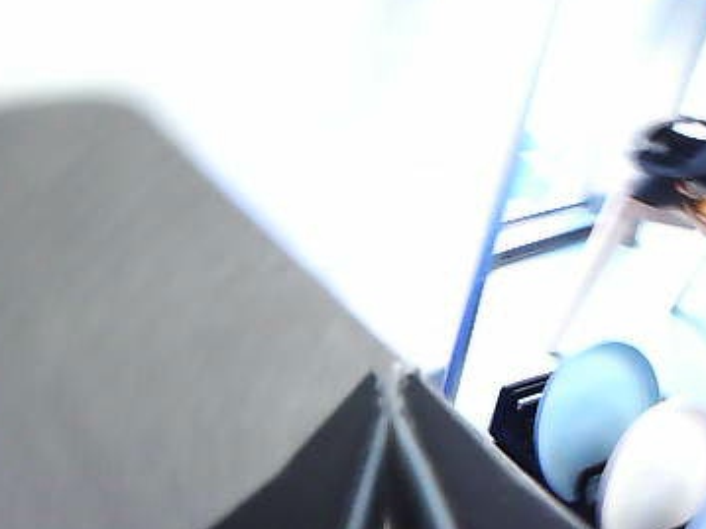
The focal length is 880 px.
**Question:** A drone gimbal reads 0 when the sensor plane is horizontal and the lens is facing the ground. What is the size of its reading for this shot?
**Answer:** 60 degrees

